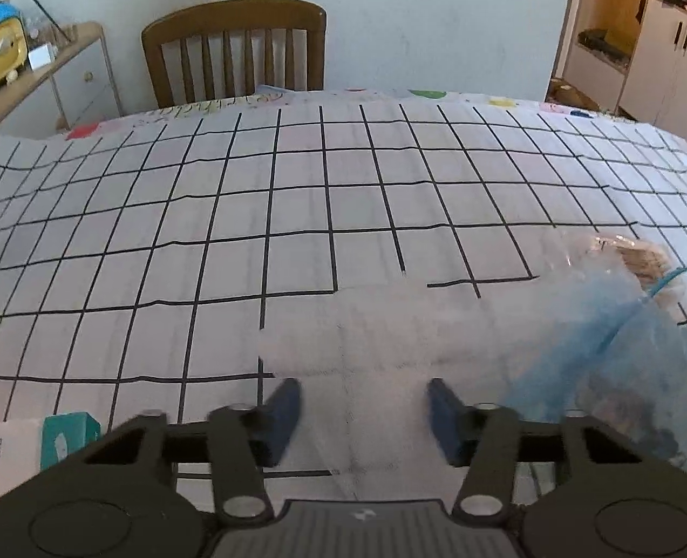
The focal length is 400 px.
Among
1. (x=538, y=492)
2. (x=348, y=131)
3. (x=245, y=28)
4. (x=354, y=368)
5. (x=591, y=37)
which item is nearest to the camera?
(x=538, y=492)

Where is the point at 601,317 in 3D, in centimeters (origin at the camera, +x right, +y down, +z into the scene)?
(10.9, 1.6, 14.6)

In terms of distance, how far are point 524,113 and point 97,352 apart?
16.95 inches

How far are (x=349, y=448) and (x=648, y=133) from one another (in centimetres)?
51.1

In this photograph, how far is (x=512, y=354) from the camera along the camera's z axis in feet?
0.616

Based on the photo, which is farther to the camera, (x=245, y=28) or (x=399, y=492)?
(x=245, y=28)

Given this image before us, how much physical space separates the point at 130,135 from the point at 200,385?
0.965 ft

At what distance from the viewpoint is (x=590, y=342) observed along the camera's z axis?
5.85 inches

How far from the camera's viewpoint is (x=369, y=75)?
1012mm

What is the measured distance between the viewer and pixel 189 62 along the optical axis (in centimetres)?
85.9

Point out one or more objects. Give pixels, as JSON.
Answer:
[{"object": "clear film", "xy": [395, 342]}]

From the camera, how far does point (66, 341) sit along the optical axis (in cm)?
19.2

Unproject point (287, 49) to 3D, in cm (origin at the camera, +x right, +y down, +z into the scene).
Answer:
(-13.4, -52.8, 81.9)

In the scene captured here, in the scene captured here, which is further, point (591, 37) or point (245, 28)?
point (591, 37)

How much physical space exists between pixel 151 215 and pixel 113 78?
0.914 meters

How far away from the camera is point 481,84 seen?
3.490 feet

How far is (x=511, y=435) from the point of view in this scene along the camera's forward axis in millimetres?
79

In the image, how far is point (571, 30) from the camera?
6.987ft
